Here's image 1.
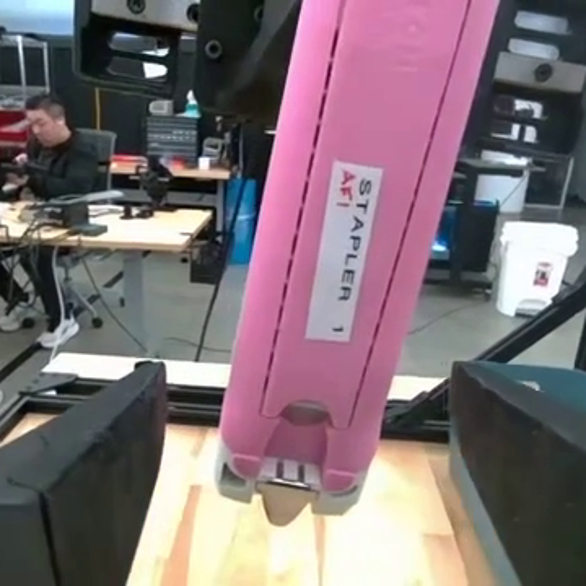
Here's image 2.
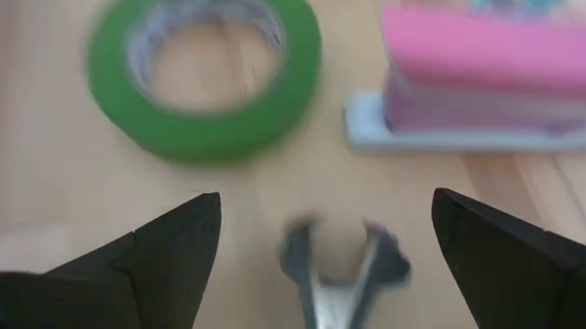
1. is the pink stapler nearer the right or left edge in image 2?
Right.
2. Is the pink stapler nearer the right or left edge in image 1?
Right.
